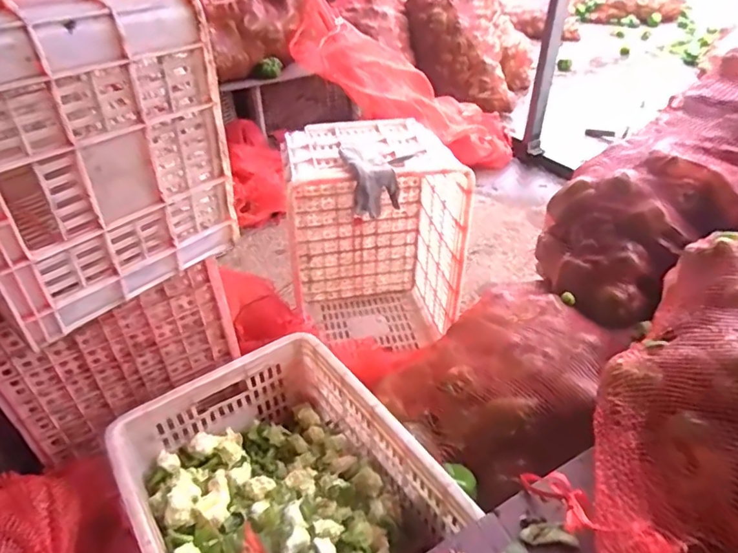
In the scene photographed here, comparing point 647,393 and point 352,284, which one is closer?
point 647,393

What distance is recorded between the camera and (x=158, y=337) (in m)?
0.811

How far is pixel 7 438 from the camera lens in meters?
1.125

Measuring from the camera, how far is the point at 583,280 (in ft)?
2.862

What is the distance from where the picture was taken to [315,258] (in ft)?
4.208

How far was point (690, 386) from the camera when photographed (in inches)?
21.12

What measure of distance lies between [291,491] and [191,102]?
0.563 m

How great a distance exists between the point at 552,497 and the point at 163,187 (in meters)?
0.563

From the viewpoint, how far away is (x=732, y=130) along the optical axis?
860mm

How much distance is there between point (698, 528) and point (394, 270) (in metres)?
0.947

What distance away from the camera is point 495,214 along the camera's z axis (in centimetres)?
170.2

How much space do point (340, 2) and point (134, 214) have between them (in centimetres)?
218.1

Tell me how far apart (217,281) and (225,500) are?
33.4 cm

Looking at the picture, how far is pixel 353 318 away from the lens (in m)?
1.321

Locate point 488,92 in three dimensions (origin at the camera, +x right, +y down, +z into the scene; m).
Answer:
(0.547, -0.846, 2.301)

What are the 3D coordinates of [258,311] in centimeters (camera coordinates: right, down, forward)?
(-22.3, 7.1, 101.4)

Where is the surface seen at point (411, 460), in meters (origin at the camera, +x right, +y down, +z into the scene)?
(0.060, 0.258, 0.701)

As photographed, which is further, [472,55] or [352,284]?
[472,55]

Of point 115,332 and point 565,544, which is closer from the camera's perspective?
point 565,544

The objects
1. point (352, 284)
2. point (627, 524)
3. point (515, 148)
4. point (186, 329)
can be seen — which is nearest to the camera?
point (627, 524)

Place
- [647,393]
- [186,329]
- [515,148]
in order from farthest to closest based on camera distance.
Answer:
[515,148]
[186,329]
[647,393]

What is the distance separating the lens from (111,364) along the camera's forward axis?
2.590ft

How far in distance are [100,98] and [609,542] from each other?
2.177 ft
